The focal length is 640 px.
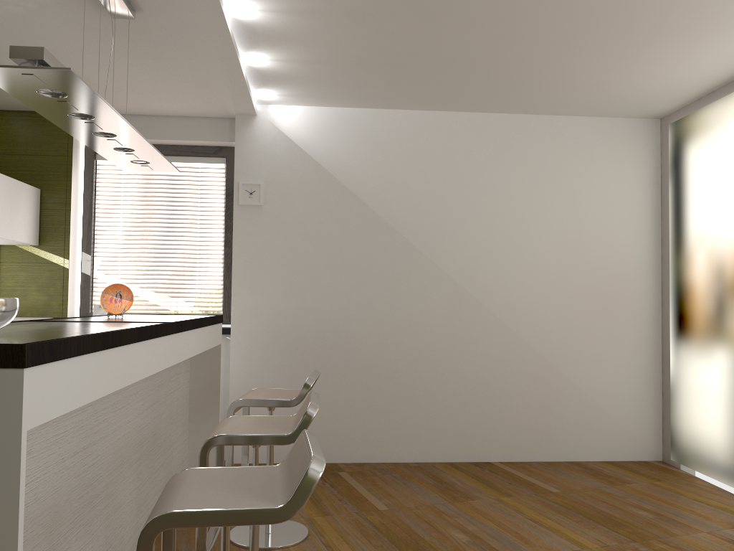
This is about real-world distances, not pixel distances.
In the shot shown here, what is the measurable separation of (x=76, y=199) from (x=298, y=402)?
9.61 ft

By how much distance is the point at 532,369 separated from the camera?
5.01m

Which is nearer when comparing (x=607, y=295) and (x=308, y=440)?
(x=308, y=440)

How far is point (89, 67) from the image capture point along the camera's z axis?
12.9 feet

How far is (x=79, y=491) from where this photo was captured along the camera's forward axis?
7.55ft

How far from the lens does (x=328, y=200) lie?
195 inches

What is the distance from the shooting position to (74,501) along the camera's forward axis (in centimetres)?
226

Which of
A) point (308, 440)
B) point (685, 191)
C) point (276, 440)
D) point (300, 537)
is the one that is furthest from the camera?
point (685, 191)

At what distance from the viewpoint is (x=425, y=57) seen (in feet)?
12.9

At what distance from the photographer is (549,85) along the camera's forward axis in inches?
173

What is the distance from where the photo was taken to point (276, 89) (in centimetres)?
457

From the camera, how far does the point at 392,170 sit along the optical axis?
499cm

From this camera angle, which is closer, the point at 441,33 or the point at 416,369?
the point at 441,33

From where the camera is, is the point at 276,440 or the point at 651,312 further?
the point at 651,312

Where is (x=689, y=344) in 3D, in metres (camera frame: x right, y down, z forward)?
(2.38, 0.50, 4.69)

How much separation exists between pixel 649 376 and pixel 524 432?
1.12m

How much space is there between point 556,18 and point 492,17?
0.34 meters

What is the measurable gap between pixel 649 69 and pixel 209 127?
3197mm

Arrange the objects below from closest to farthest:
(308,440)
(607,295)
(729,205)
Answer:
1. (308,440)
2. (729,205)
3. (607,295)

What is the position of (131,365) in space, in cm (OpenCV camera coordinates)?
(-82, 31, 222)

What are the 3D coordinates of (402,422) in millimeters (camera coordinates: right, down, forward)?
(274, 1139, 4917)

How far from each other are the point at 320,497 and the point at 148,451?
1227 mm

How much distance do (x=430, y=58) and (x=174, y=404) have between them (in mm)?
2637
